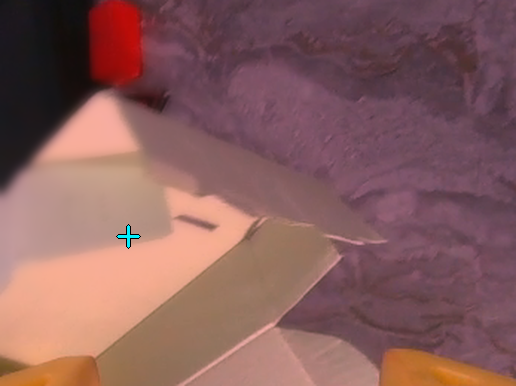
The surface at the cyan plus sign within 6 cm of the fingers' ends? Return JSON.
{"result": false}
